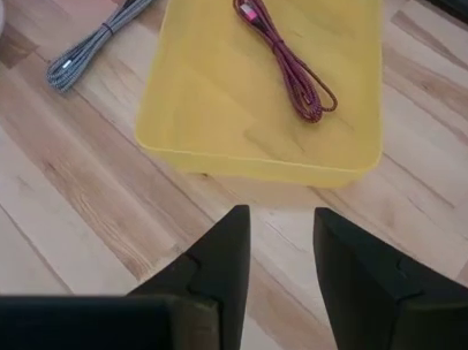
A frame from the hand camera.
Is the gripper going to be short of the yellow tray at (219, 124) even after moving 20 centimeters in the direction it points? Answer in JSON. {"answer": true}
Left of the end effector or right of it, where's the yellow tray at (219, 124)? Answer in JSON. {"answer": "left"}
